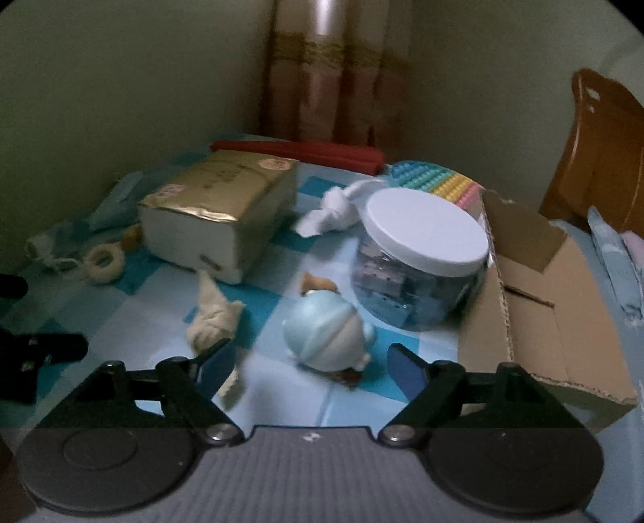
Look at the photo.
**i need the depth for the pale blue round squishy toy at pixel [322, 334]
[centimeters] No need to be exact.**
16 cm.

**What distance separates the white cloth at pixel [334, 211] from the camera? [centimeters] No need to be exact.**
28 cm.

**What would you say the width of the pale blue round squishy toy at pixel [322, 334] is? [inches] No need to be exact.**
2 in.

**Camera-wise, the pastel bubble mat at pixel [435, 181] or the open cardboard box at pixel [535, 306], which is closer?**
The open cardboard box.

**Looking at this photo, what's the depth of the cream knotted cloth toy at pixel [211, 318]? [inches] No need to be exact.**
7 in.

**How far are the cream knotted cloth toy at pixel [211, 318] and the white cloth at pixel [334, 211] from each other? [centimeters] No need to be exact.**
16 cm.

